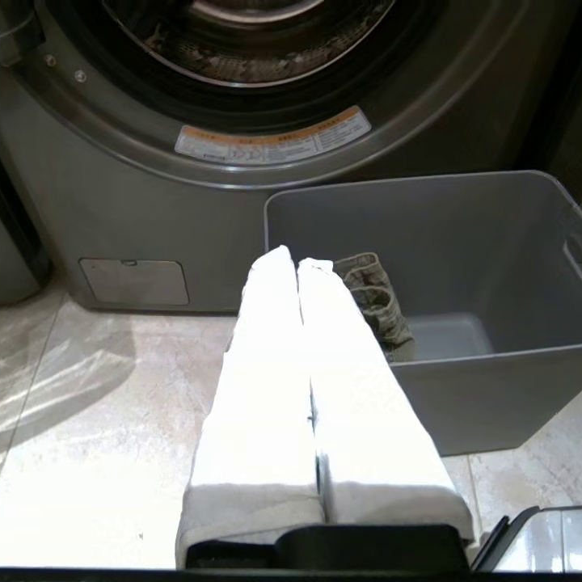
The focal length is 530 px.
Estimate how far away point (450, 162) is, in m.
0.655
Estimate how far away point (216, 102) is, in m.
0.663
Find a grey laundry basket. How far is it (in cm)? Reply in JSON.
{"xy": [521, 305], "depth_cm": 74.3}
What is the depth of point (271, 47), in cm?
75.0
